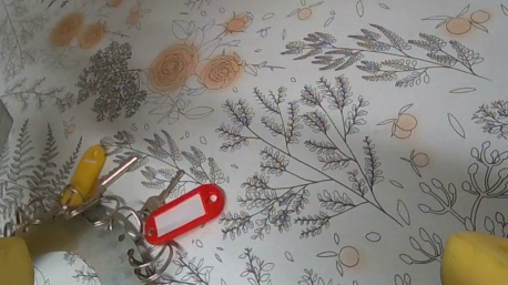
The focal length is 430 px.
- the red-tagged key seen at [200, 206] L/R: left
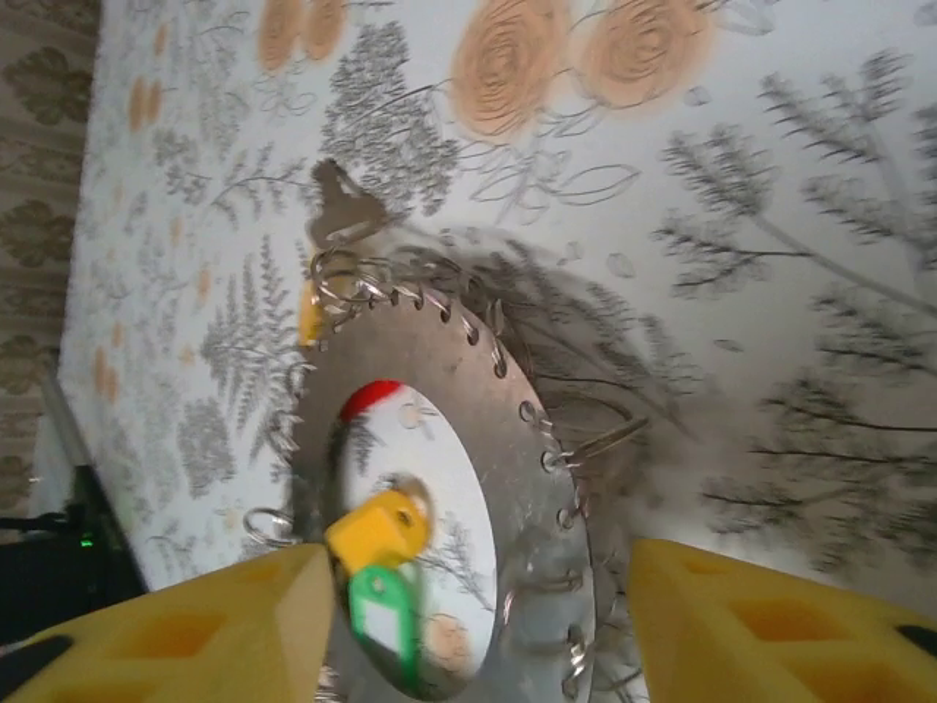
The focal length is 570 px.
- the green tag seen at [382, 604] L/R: left
